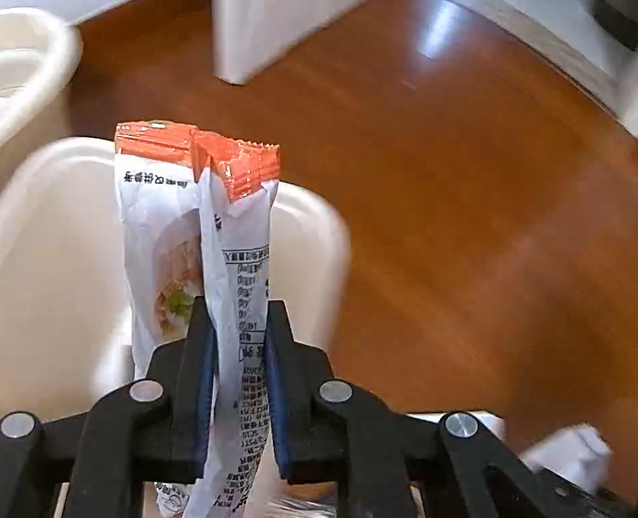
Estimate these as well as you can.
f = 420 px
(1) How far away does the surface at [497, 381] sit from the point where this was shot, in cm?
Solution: About 48.5 centimeters.
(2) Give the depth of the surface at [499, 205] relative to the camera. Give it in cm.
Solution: About 62.0 centimeters.
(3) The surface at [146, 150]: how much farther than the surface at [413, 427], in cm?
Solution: About 3.0 centimeters.
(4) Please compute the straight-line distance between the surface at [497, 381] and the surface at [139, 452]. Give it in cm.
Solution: About 51.3 centimeters.
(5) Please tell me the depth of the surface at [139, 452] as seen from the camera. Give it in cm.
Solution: About 6.2 centimeters.
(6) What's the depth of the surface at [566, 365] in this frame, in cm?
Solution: About 51.2 centimeters.
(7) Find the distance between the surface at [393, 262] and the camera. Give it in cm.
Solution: About 53.5 centimeters.
